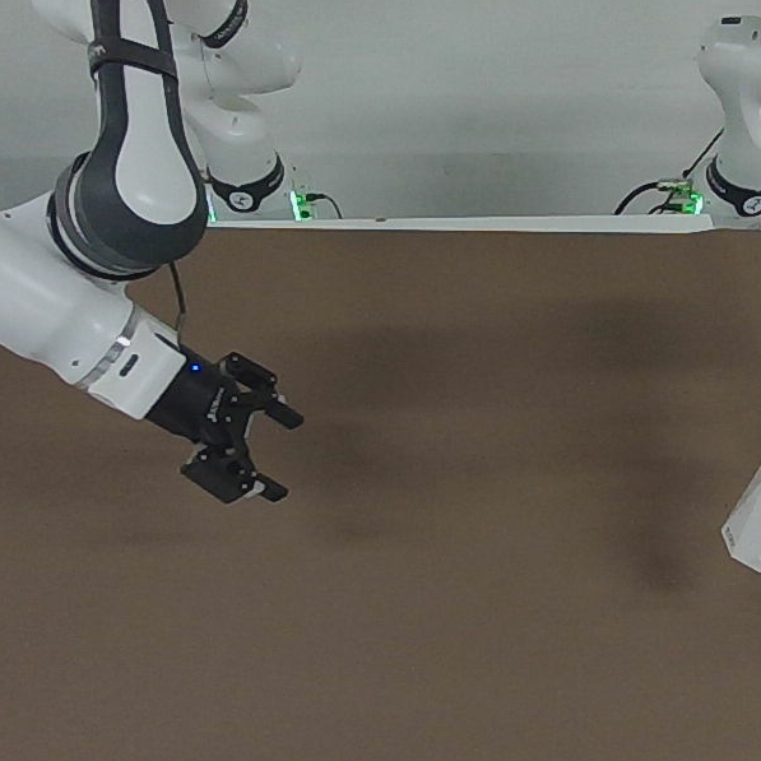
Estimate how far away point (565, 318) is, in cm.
114.4
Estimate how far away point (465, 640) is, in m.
0.870
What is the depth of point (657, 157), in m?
1.913
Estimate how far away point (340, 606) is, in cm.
88.8
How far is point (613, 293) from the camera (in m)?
1.174
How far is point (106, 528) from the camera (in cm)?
94.2
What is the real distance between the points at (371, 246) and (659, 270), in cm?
44.7
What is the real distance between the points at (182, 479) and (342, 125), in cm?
109.1
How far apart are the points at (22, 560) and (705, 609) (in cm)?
79.3
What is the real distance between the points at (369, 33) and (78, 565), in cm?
119.3
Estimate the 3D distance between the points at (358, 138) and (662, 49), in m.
0.707
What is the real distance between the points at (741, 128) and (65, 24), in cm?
93.1
